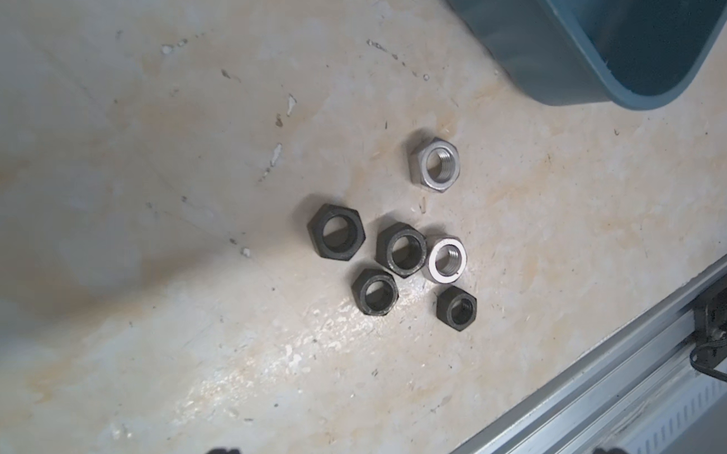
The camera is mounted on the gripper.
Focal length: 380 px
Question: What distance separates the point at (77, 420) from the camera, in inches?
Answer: 6.4 inches

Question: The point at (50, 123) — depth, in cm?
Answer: 14.9 centimeters

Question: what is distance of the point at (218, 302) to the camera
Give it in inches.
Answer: 6.8 inches

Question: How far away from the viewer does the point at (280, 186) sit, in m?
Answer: 0.176 meters

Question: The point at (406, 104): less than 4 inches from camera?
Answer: nope

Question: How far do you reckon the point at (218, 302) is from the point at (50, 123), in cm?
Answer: 8.4 centimeters

